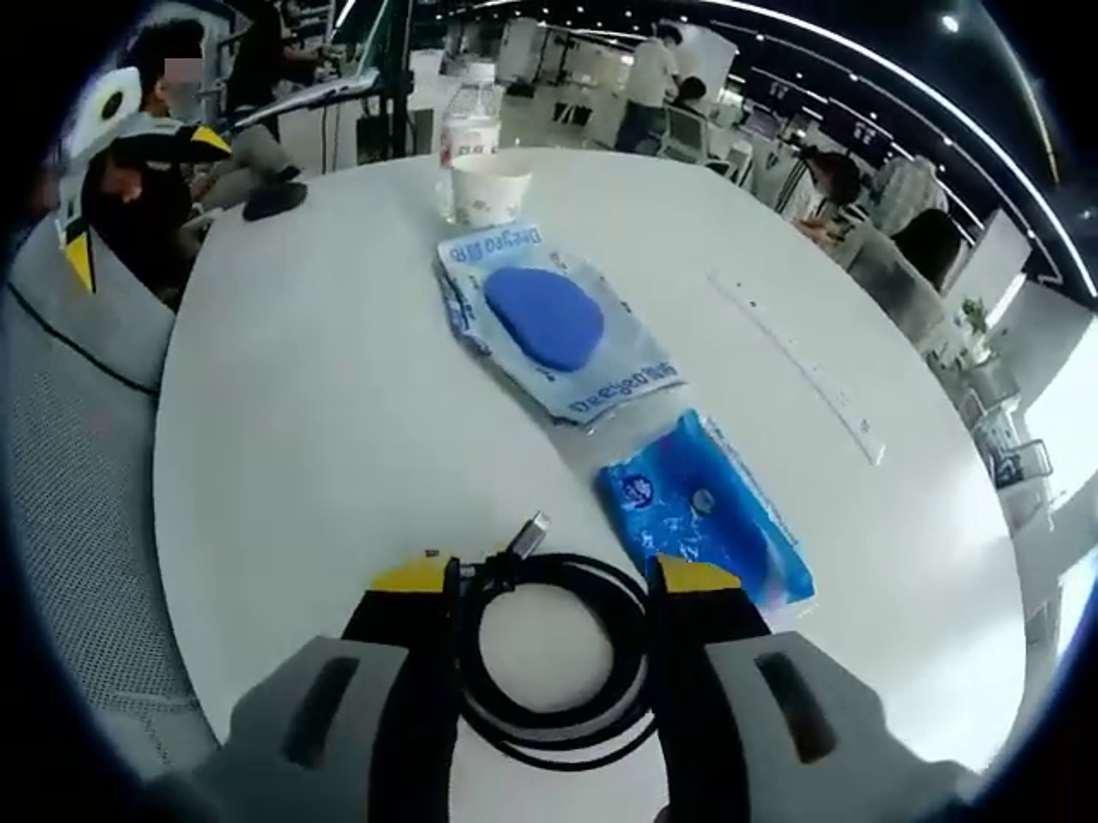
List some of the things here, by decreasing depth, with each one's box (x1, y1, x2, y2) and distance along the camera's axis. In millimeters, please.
gray mesh chair: [657, 106, 709, 165], 2016 mm
clear plastic ruler: [709, 273, 885, 465], 289 mm
white paper cup: [451, 151, 532, 228], 256 mm
blue oval sponge: [484, 267, 604, 372], 254 mm
clear plastic bottle: [436, 62, 499, 221], 250 mm
blue white plastic packet: [437, 221, 683, 425], 244 mm
blue white plastic packet: [595, 410, 815, 609], 188 mm

